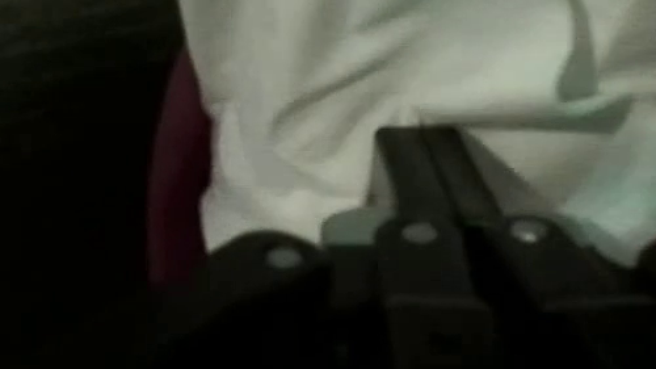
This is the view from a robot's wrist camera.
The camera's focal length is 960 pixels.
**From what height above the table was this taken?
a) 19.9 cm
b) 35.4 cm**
a

